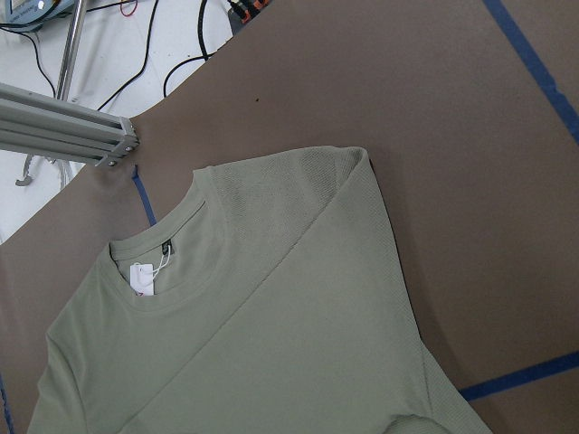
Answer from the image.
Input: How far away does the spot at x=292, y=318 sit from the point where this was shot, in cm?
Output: 39.6 centimeters
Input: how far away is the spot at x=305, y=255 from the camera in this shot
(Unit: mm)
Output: 392 millimeters
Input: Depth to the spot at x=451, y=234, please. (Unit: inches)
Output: 13.2 inches
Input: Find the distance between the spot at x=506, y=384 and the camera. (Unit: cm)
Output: 31.1 centimeters
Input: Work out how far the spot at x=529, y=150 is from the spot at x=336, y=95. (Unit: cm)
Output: 16.7 centimeters
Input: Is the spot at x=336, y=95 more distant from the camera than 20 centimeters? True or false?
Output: true
